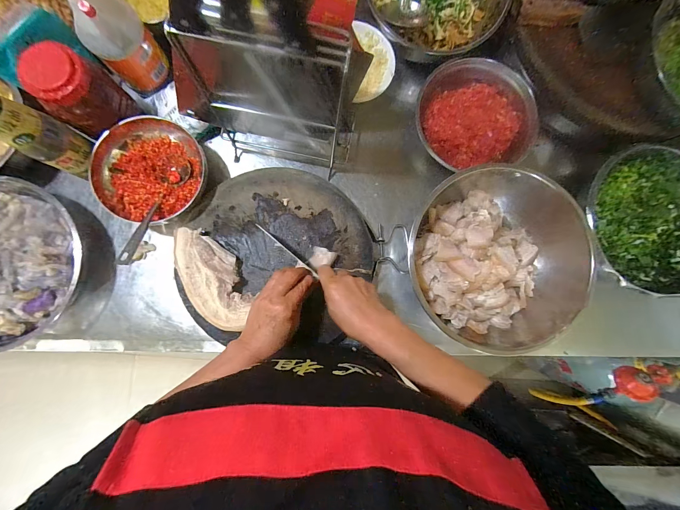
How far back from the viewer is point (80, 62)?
39.9 cm

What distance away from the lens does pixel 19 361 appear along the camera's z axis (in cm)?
123.6

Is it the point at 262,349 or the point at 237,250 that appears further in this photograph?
the point at 237,250

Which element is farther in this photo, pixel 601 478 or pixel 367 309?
pixel 601 478

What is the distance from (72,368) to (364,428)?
1.601 metres

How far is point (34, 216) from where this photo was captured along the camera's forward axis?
474 millimetres

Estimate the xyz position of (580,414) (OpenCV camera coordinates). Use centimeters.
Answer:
(91.3, 60.6, 113.5)

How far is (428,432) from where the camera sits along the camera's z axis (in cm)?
19.3

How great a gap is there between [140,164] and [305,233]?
300 mm

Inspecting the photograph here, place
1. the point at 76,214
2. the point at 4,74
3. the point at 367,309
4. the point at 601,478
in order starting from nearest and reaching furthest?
the point at 367,309, the point at 4,74, the point at 76,214, the point at 601,478

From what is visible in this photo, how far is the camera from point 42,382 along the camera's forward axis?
125.7 cm

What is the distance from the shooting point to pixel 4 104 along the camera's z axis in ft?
1.147

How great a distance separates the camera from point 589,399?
73.3 centimetres

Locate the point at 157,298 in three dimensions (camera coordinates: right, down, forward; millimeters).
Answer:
(-316, 76, 520)

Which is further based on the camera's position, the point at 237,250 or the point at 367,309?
the point at 237,250

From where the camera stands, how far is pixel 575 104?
0.529 meters

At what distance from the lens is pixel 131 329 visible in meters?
0.517

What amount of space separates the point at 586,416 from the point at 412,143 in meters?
1.256

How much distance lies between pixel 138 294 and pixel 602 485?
1210mm

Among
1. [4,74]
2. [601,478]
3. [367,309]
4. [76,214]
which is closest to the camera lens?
[367,309]

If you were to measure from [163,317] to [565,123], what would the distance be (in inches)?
31.33

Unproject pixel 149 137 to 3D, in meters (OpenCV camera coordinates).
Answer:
(-0.316, -0.195, 0.497)

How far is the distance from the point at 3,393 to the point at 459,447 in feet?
6.146
